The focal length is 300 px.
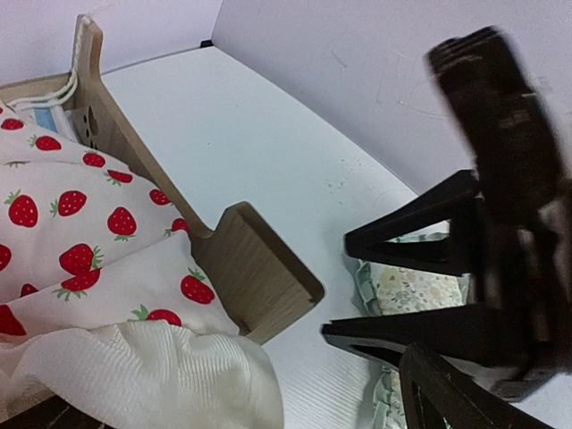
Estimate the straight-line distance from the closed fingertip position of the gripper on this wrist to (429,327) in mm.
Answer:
56

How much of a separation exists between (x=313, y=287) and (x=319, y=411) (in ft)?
0.60

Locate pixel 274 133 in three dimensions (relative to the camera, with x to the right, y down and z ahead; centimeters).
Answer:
(-0.4, -12.3, 48.6)

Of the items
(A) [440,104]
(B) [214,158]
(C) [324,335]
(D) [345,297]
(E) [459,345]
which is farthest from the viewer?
(A) [440,104]

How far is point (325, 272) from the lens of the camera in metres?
0.36

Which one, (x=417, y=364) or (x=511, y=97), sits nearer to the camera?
(x=511, y=97)

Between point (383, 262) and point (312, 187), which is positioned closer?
point (383, 262)

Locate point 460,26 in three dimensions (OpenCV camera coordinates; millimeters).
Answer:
(305, -305, 380)

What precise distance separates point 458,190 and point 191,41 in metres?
0.66

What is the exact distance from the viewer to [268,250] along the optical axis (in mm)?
161

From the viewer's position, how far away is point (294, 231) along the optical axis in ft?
1.24

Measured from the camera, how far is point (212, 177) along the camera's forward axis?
38.1 centimetres

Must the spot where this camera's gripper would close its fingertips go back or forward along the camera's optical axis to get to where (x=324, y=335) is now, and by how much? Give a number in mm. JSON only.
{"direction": "forward", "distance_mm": 36}

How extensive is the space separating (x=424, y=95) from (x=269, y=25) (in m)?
0.34

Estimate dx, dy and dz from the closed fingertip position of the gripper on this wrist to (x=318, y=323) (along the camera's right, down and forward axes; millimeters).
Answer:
(44, 70, 217)

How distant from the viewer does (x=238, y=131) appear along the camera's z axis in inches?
17.91

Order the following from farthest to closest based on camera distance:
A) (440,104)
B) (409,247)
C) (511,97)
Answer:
(440,104) > (409,247) > (511,97)

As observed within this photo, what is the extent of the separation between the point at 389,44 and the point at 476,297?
0.49 metres

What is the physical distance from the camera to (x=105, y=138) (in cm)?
26.0

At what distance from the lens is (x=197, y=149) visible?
1.311 feet

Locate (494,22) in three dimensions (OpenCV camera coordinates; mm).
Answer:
(355, -306, 344)

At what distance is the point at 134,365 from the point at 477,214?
6.30 inches

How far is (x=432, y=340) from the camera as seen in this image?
0.09 m

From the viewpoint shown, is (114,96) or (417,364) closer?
(417,364)

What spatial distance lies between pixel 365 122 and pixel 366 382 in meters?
0.47

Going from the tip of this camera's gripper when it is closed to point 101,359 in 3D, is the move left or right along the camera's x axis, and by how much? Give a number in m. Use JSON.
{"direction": "left", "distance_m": 0.053}

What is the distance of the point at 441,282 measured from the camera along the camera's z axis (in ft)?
1.07
